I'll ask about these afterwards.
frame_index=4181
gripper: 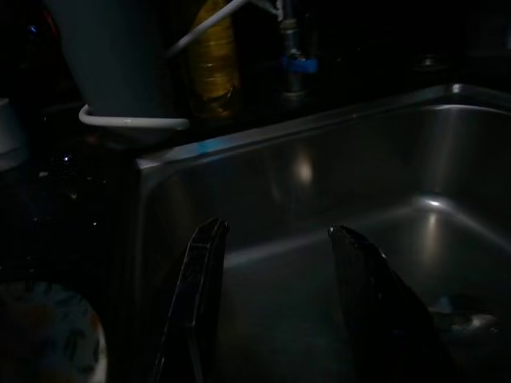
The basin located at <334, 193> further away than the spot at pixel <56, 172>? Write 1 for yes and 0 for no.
1
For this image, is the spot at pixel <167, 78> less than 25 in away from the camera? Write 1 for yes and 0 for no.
1
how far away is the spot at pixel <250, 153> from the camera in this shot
Around 18.2 in
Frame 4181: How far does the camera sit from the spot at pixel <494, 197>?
Around 19.1 in
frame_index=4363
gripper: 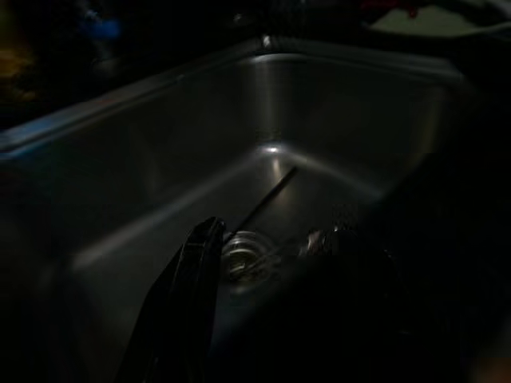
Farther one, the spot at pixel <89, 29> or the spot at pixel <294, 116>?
The spot at pixel <294, 116>
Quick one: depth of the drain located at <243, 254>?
Around 19.0 in
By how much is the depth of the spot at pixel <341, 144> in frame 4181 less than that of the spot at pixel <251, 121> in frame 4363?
3.2 in
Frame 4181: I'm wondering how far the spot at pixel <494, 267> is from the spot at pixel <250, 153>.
Around 15.1 in
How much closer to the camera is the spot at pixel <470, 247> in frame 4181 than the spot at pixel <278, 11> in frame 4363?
4.8 in
